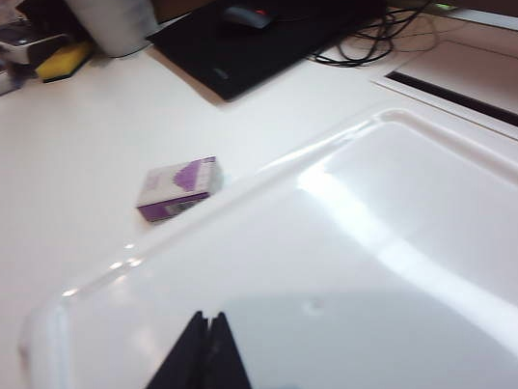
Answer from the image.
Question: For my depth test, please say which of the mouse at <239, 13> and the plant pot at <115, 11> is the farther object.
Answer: the plant pot

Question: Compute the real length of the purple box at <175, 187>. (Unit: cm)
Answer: about 8 centimetres

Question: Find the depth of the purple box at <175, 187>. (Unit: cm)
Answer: about 42 centimetres

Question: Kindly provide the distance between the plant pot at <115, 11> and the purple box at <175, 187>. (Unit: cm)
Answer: about 51 centimetres

